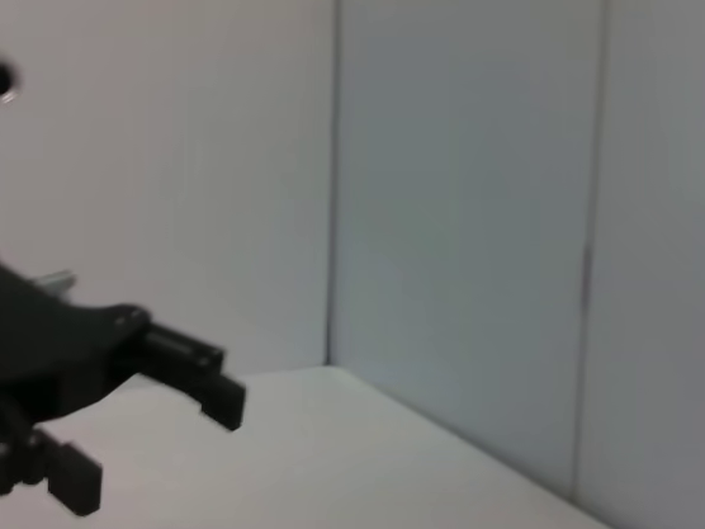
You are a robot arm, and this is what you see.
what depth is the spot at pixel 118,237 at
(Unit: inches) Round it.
30 inches
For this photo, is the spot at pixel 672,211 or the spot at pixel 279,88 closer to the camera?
the spot at pixel 672,211
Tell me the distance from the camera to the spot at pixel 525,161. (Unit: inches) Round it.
24 inches
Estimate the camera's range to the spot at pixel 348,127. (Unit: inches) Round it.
33 inches
